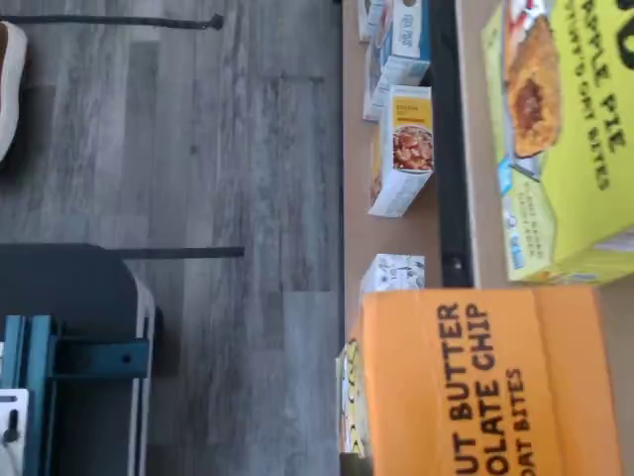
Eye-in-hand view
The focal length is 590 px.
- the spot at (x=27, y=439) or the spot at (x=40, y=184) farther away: spot at (x=40, y=184)
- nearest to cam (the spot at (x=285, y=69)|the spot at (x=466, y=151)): spot at (x=466, y=151)
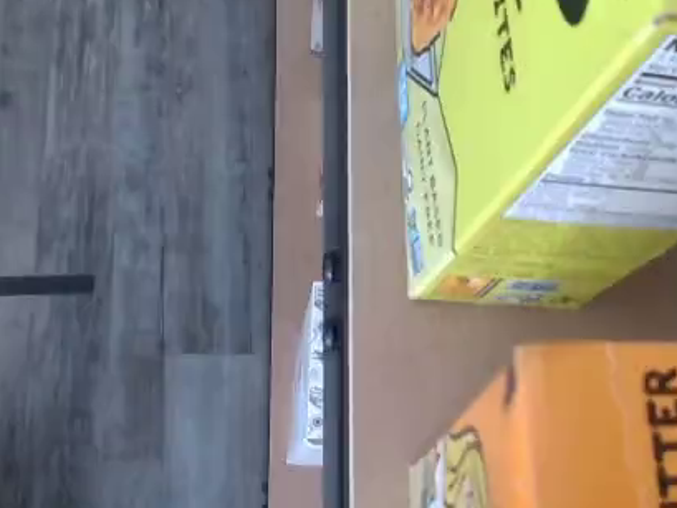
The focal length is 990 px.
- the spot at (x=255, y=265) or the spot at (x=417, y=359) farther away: spot at (x=255, y=265)
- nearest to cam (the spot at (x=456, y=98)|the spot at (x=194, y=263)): spot at (x=456, y=98)
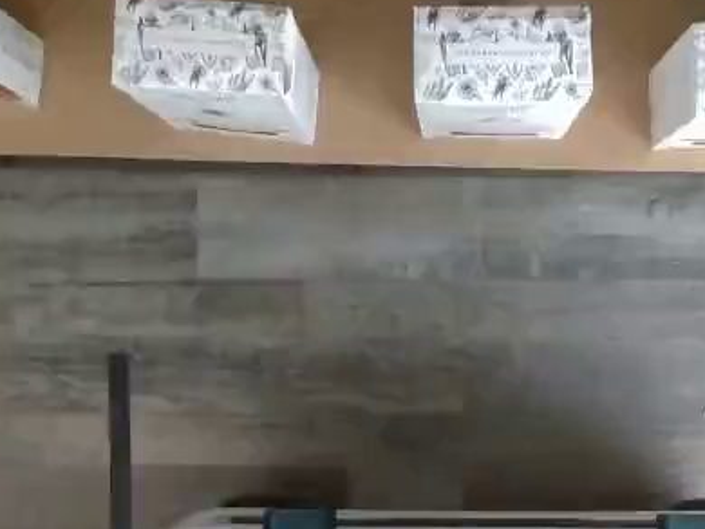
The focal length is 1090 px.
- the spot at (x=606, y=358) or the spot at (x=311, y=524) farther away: spot at (x=606, y=358)
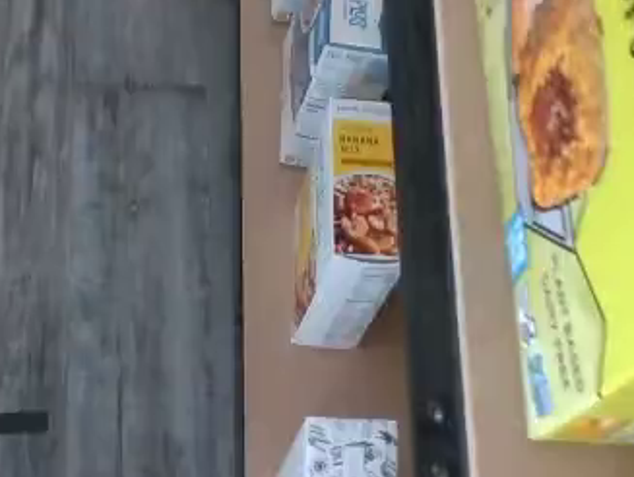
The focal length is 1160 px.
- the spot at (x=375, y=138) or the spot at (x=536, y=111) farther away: spot at (x=375, y=138)
